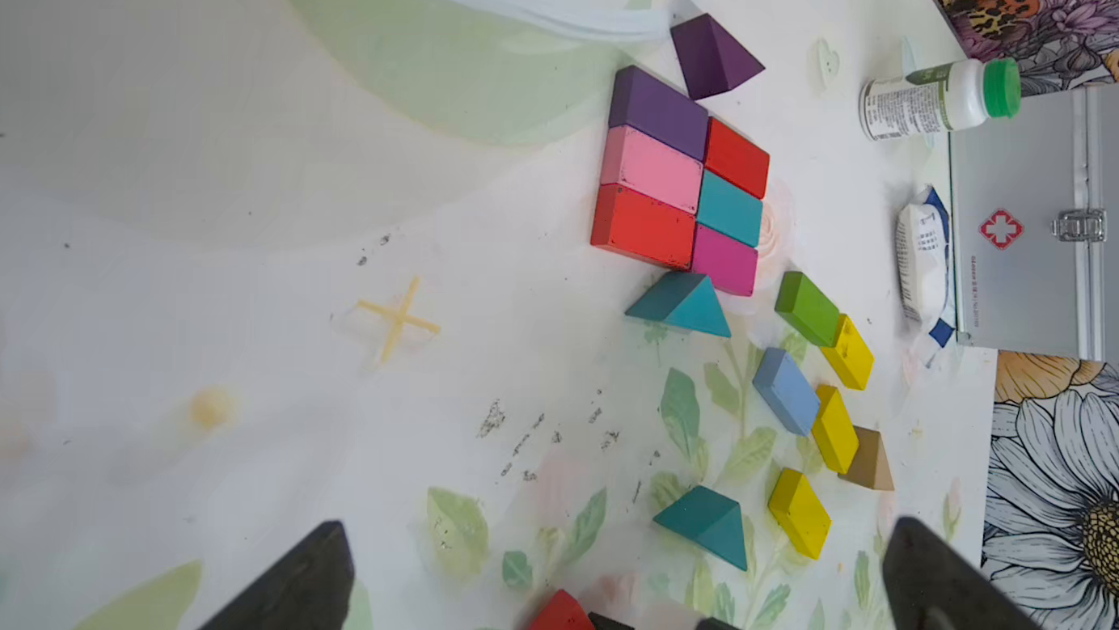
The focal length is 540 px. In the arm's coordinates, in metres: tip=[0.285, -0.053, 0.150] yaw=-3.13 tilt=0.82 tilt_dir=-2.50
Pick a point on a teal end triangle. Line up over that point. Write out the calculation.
Teal end triangle: at (703, 518)
Where the gripper would land: (373, 382)
Offset right in the image ≈ 0.164 m
Offset up in the image ≈ -0.094 m
Image right, in the arm's axes = (cos(yaw), sin(yaw)) = (cos(-3.13), sin(-3.13)) = (-1.000, -0.012)
Image up, in the arm's axes = (-sin(yaw), cos(yaw)) = (0.012, -1.000)
Move = offset right × image right + offset up × image up = 0.164 × (-1.000, -0.012) + (-0.094) × (0.012, -1.000) = (-0.165, 0.092) m
Goal = tip + move = (0.285, -0.053) + (-0.165, 0.092) = (0.120, 0.039) m
Distance to move = √((-0.165)² + 0.092²) = 0.189 m
Already lined up (within 0.02 m)? 0.189 ≥ 0.02, so no
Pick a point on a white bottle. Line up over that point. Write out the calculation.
White bottle: at (962, 94)
Where the gripper would land: (373, 382)
Offset right in the image ≈ 0.403 m
Offset up in the image ≈ 0.149 m
Image right, in the arm's axes = (cos(yaw), sin(yaw)) = (cos(-3.13), sin(-3.13)) = (-1.000, -0.012)
Image up, in the arm's axes = (-sin(yaw), cos(yaw)) = (0.012, -1.000)
Move = offset right × image right + offset up × image up = 0.403 × (-1.000, -0.012) + 0.149 × (0.012, -1.000) = (-0.401, -0.154) m
Goal = tip + move = (0.285, -0.053) + (-0.401, -0.154) = (-0.116, -0.207) m
Distance to move = √((-0.401)² + (-0.154)²) = 0.430 m
Already lined up (within 0.02 m)? 0.430 ≥ 0.02, so no
